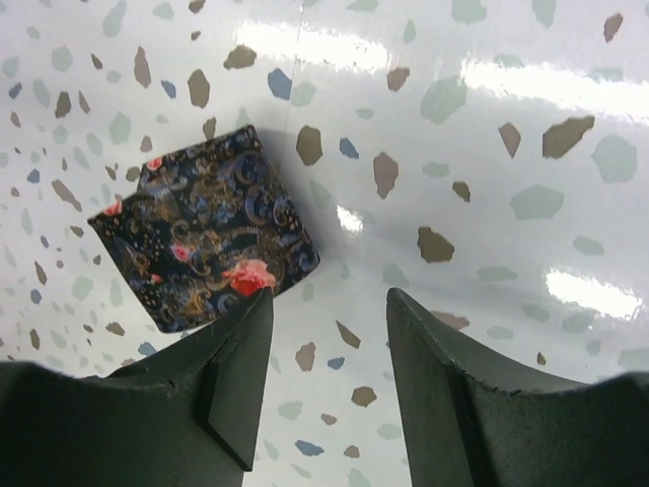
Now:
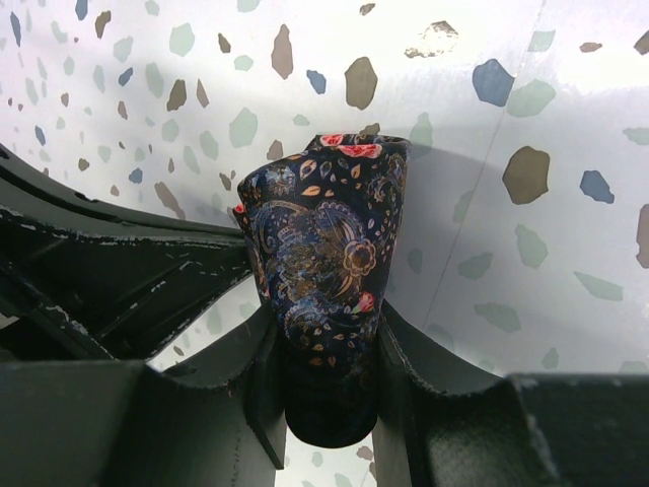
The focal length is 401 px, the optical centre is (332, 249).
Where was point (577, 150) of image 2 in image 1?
[334, 125]
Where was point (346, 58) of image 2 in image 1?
[187, 71]
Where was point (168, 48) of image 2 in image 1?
[51, 66]
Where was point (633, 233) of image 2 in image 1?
[372, 177]
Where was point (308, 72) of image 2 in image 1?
[162, 82]
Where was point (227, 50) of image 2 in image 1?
[100, 66]
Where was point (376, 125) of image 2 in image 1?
[213, 118]
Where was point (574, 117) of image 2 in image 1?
[328, 104]
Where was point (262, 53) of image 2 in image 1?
[126, 68]
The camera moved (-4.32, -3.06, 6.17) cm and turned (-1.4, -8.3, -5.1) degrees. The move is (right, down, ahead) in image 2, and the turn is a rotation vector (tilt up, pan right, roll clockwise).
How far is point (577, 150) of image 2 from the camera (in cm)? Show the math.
Match in image 1: (334, 125)
Lens distortion: small
Without the rotation = (334, 125) rotated by (1.4, 8.3, 5.1) degrees = (404, 116)
Shift in x = 404 − 577 = -173 px
Pixels from centre = 404 − 332 = 72 px
Depth = (focal length × move right − pixels from centre × move ahead) ÷ shift = (401 × (-4.32) − 72 × 6.17) ÷ (-173) = (-1732.32 − 444.24) ÷ (-173) = -2176.56 ÷ (-173) = 12.6 cm
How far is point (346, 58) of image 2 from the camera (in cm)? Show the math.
Match in image 1: (187, 71)
Lens distortion: small
Without the rotation = (187, 71) rotated by (1.4, 8.3, 5.1) degrees = (265, 57)
Shift in x = 265 − 346 = -81 px
Pixels from centre = 265 − 332 = -67 px
Depth = (focal length × move right − pixels from centre × move ahead) ÷ shift = (401 × (-4.32) − (-67) × 6.17) ÷ (-81) = (-1732.32 − (-413.39)) ÷ (-81) = -1318.93 ÷ (-81) = 16.3 cm
